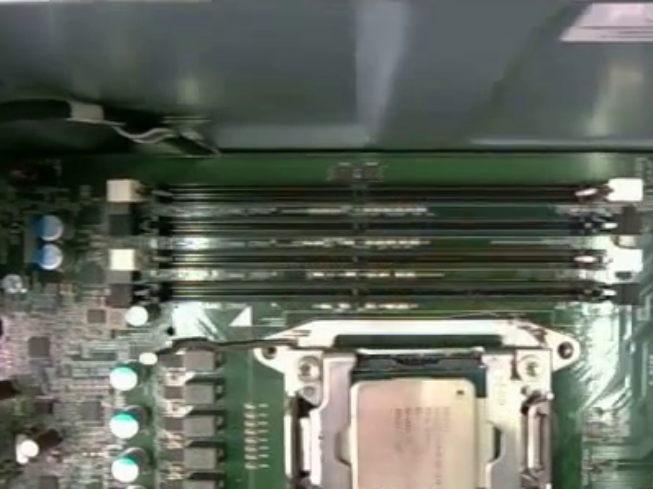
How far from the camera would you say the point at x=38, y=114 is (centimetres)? 15.8 centimetres.
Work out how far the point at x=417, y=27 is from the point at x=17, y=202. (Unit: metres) It's about 0.161 metres.
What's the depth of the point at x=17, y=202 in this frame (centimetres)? Somewhere near 21.2 centimetres.
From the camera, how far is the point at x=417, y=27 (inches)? I'd estimate 3.9 inches.
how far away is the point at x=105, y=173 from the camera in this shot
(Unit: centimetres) Depth: 21.1 centimetres.
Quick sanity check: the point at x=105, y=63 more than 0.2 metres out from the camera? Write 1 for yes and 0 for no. 0
